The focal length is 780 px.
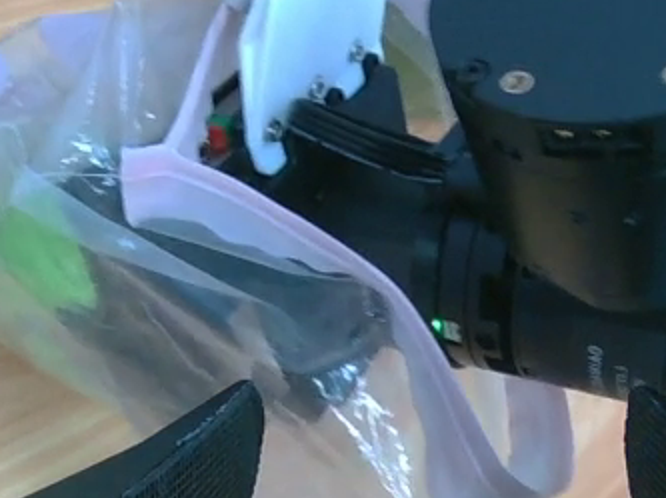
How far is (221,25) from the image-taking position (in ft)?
0.591

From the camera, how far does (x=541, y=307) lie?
0.167 metres

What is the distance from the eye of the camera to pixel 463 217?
17.9 cm

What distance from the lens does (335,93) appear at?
0.652 feet

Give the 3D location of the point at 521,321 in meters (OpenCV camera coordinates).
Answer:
(0.042, 0.016, 0.170)

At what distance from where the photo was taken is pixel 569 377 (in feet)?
0.559

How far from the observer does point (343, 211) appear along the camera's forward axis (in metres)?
0.193

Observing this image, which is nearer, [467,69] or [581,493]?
[467,69]

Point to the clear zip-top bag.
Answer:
[53, 153]

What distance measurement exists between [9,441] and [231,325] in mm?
173

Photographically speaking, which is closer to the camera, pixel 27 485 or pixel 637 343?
pixel 637 343

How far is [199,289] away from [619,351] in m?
0.093

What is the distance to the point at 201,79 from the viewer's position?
0.179 metres

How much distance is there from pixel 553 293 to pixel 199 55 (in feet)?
0.311

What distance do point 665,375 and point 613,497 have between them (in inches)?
10.81

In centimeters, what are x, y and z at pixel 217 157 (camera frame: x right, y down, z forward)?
(-2.5, -2.0, 18.0)

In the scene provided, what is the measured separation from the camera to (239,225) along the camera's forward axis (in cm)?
16.8

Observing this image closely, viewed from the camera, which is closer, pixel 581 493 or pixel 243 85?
pixel 243 85
